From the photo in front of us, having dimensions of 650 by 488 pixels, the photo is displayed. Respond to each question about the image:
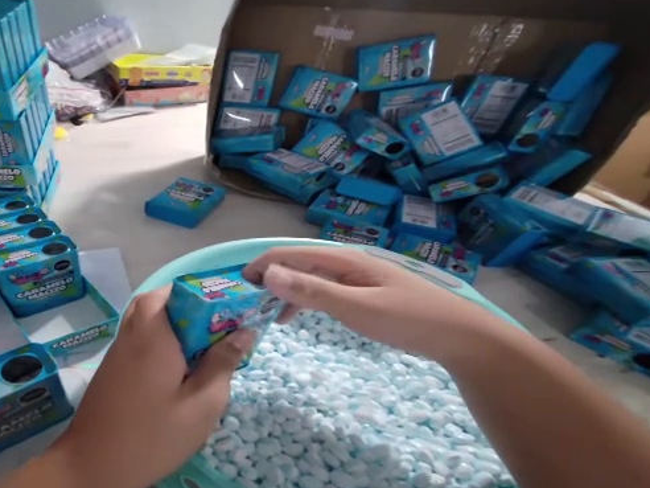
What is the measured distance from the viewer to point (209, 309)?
0.674ft

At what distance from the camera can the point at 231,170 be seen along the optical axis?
2.199 feet

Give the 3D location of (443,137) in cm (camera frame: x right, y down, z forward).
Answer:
(14.7, -19.7, 71.8)

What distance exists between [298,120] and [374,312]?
61.7 cm

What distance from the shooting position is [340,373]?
0.356m

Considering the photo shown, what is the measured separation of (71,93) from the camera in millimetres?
698

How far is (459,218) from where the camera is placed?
69.1 centimetres

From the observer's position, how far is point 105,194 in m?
0.568

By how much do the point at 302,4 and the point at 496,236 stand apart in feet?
1.659

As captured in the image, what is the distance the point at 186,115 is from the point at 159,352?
2.947ft

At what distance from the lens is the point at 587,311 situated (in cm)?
62.1

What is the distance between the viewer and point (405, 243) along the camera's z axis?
60.3 cm

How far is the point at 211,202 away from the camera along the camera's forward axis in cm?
57.6

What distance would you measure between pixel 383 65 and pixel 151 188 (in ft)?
1.338

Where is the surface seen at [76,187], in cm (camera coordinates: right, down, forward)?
(-36.5, -12.1, 56.4)

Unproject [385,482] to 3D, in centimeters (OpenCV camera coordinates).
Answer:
(3.3, 18.4, 26.2)
